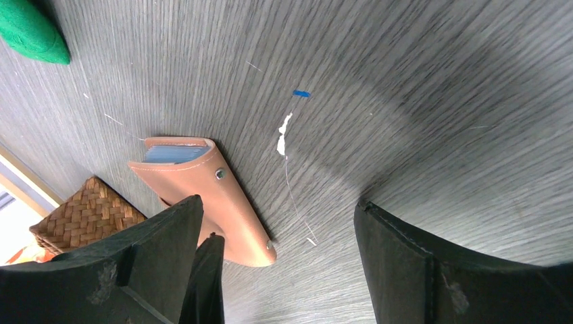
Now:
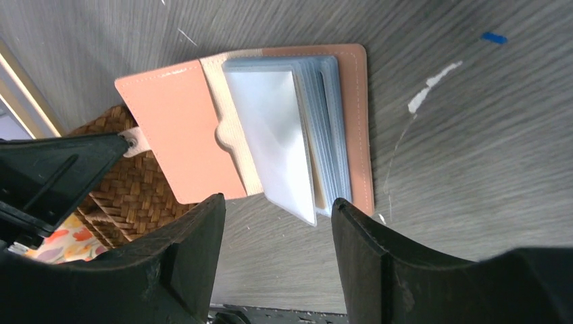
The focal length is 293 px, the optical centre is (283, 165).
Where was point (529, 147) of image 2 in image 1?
[373, 170]
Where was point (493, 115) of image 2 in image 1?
[336, 149]
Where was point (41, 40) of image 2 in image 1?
[20, 134]
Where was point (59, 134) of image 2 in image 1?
[61, 207]
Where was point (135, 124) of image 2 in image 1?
[110, 191]
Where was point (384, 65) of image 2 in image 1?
[246, 122]
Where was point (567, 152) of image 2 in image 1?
[398, 170]
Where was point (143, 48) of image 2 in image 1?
[89, 131]
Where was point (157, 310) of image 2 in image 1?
on the gripper
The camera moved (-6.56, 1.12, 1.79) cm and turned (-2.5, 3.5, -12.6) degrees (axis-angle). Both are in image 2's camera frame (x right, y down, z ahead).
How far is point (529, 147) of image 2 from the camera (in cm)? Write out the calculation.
Match in image 1: (373, 170)
Lens distortion: small
With the camera's turn undone = (373, 170) rotated by (2.5, -3.5, 12.6) degrees = (352, 175)
Shift in x = 352 - 529 = -177 px
Pixels from centre = 352 - 283 = 69 px
Depth = (focal length * move right - pixels from centre * move ahead) / shift = (293 * (-6.56) - 69 * 1.79) / (-177) = (-1922.08 - 123.51) / (-177) = -2045.59 / (-177) = 11.6 cm
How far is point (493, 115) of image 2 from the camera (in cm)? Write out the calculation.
Match in image 1: (336, 149)
Lens distortion: small
With the camera's turn undone = (336, 149) rotated by (2.5, -3.5, 12.6) degrees = (322, 146)
Shift in x = 322 - 493 = -171 px
Pixels from centre = 322 - 283 = 39 px
Depth = (focal length * move right - pixels from centre * move ahead) / shift = (293 * (-6.56) - 39 * 1.79) / (-171) = (-1922.08 - 69.81) / (-171) = -1991.89 / (-171) = 11.6 cm
